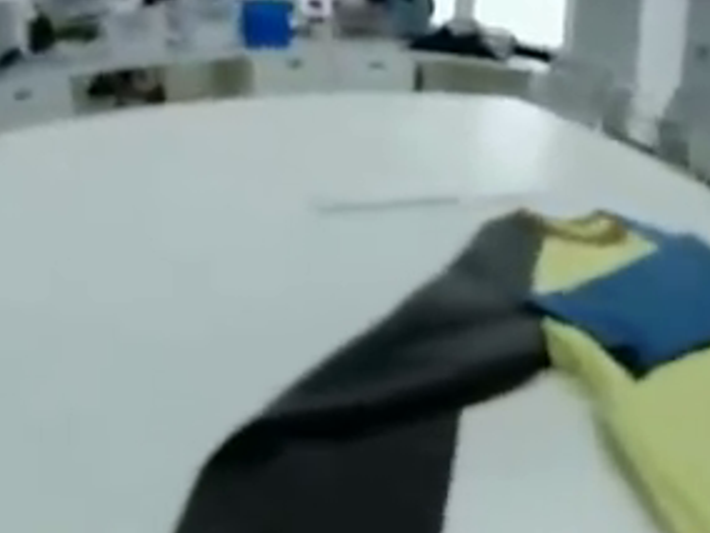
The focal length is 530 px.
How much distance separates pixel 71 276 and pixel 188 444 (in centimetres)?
18.7

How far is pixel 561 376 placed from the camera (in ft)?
0.88

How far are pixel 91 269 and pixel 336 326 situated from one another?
179 mm

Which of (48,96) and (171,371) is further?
(48,96)

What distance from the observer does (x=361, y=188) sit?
50.5 cm

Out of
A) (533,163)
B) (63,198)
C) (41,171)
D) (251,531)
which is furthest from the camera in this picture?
(533,163)

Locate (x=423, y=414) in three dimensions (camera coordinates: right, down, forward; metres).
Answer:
(0.032, 0.064, 0.230)

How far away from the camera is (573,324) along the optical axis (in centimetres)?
29.4

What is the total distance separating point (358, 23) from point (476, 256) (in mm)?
4563

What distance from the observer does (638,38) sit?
11.905 ft

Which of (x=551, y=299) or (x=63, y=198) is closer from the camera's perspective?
(x=551, y=299)

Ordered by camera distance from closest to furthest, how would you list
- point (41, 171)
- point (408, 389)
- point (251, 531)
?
1. point (251, 531)
2. point (408, 389)
3. point (41, 171)

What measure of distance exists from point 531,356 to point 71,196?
437 mm

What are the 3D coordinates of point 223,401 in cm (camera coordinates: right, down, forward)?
(-5.9, 6.0, 22.8)

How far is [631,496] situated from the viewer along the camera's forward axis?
7.69 inches

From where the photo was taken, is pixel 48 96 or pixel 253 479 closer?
pixel 253 479

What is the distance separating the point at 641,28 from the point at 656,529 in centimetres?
459.2

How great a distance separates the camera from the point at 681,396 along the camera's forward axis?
25.9 centimetres

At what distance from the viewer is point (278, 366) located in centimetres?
25.5

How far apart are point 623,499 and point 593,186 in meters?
0.51

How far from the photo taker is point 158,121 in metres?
0.78

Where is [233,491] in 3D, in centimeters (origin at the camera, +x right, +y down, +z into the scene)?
(-4.3, 8.2, 17.9)

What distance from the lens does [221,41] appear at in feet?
7.31
